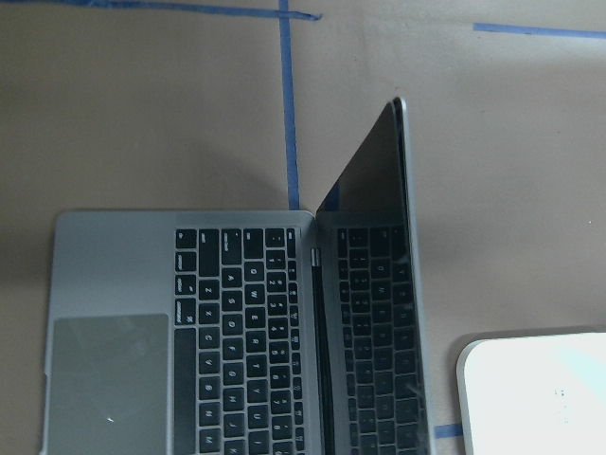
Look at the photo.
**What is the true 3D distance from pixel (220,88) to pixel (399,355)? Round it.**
12 inches

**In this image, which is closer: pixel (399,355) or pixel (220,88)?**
Pixel (399,355)

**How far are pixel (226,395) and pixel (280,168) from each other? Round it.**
8 inches

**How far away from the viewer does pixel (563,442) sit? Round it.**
15 inches

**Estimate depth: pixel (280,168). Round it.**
16 inches

